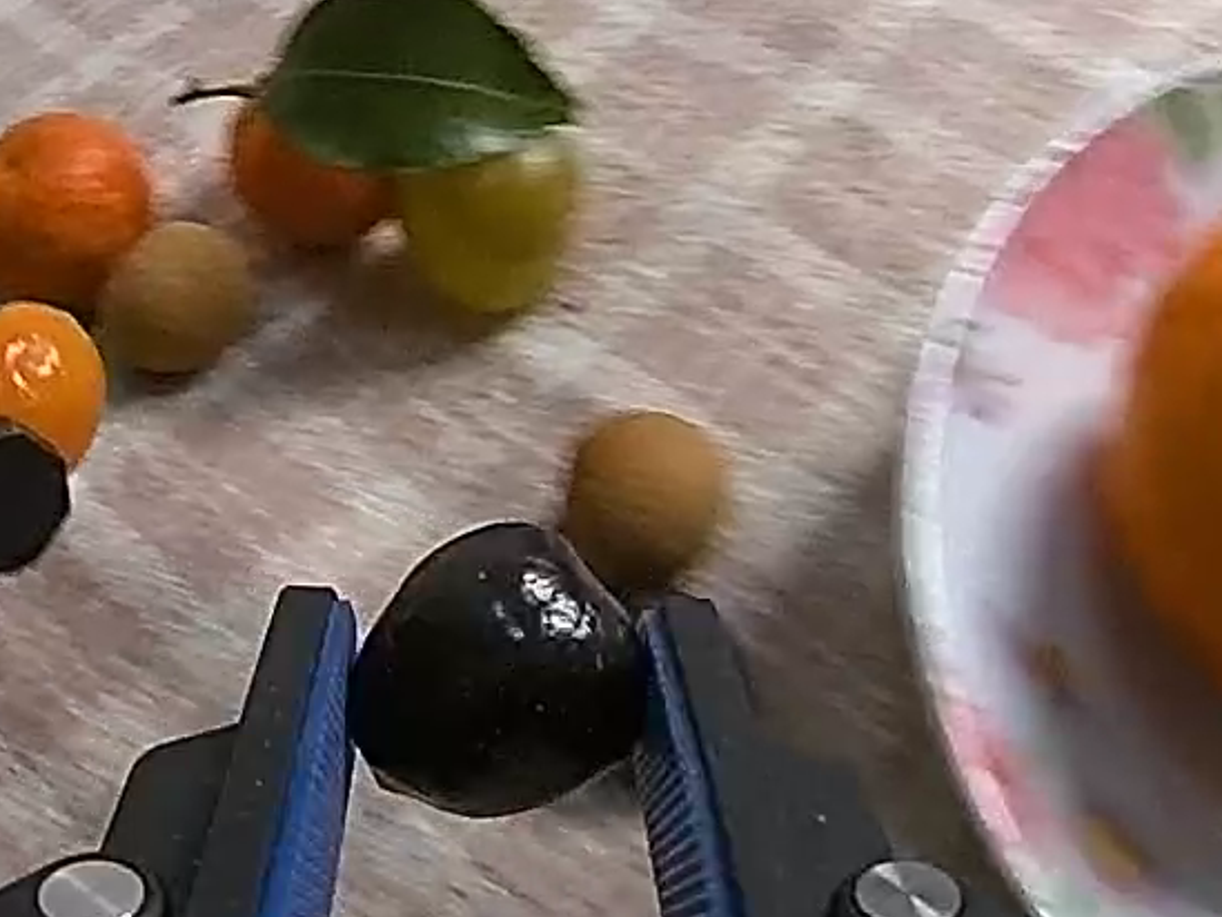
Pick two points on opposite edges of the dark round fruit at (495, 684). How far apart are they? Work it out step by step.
True size ≈ 2.4 cm
Opposite edges: (424, 559), (559, 797)
Apparent size = √((559 - 424)² + (797 - 559)²) = 274 px
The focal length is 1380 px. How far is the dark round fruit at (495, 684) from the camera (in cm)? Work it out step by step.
Distance from the camera = focal length × true size / apparent size = 1380 × 2.4 / 274 = 12.1 cm
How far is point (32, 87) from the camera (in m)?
0.311
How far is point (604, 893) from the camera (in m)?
0.167
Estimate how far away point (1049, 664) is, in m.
0.153
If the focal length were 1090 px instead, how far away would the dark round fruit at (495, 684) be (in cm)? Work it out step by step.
Distance from the camera = focal length × true size / apparent size = 1090 × 2.4 / 274 = 9.5 cm
